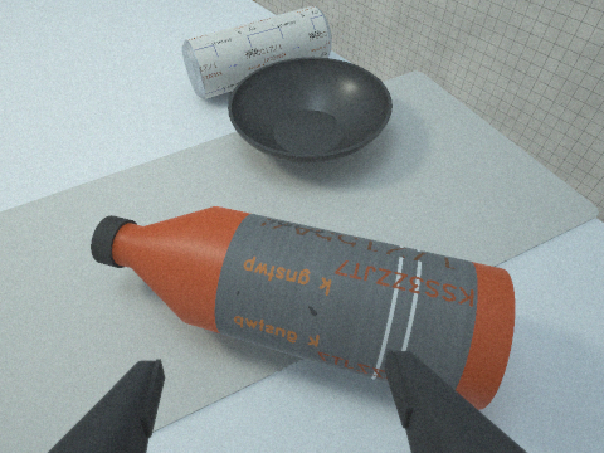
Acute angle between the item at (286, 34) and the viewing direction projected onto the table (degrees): 64
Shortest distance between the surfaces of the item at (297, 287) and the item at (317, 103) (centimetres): 6.7
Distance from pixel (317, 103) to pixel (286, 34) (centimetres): 6.9
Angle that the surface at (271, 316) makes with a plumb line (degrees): 33
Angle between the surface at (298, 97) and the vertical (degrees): 57
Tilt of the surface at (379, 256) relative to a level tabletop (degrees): 17
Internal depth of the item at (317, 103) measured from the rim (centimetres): 3.0
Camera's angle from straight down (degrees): 38
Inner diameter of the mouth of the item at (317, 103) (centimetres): 12.4
